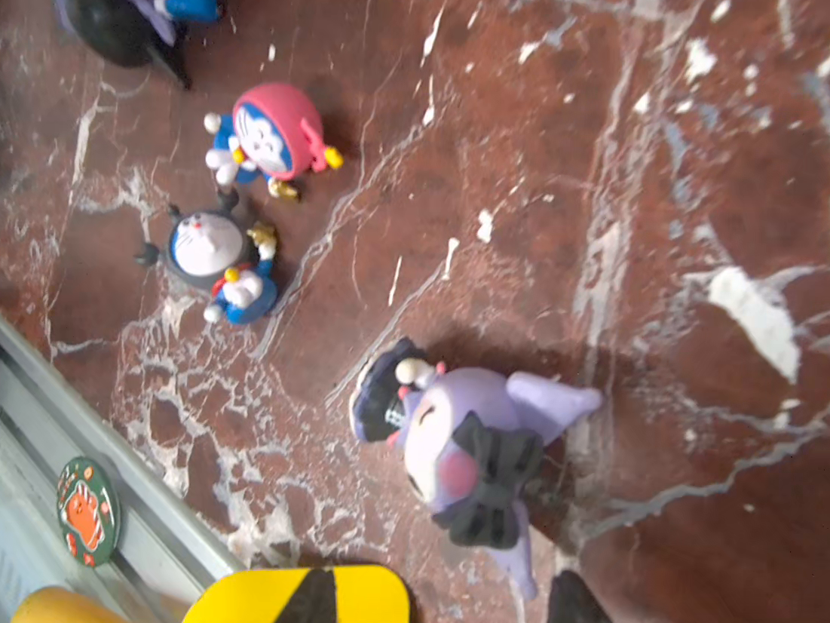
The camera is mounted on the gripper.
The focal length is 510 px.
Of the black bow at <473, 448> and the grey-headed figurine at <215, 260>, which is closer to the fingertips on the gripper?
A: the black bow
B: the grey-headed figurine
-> A
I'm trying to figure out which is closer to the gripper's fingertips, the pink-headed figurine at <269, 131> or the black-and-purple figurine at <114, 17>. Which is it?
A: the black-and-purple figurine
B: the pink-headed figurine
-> B
